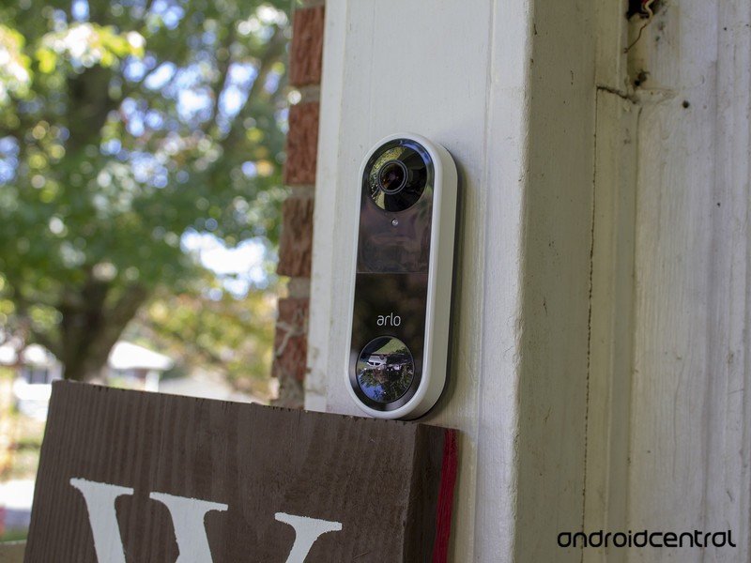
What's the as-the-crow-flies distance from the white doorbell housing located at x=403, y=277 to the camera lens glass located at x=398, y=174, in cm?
4.9 centimeters

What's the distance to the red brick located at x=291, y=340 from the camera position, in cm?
71.2 centimeters

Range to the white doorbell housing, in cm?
55.3 centimeters

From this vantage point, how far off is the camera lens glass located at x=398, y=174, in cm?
56.0 centimeters

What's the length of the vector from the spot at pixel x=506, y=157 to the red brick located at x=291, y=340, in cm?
21.9 centimeters

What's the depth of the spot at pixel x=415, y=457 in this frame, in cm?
51.9 centimeters

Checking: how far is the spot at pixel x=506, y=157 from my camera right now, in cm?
54.7 centimeters

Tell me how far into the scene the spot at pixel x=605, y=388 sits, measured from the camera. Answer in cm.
58.2 centimeters

